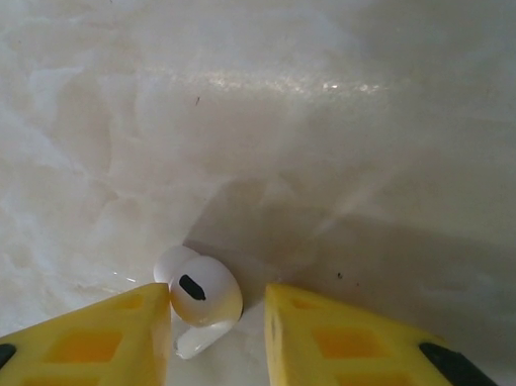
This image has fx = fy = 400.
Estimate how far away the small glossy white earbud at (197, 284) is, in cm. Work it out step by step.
Physical size ≈ 2.4 cm
Endpoints: (187, 248), (214, 341)
Apparent size = sqrt((214 - 187)^2 + (341 - 248)^2) = 97 px
Distance from the camera = focal length * physical size / apparent size = 400 * 2.4 / 97 = 9.9 cm
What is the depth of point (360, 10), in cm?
7.1
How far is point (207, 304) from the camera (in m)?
0.091
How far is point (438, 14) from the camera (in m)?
0.066
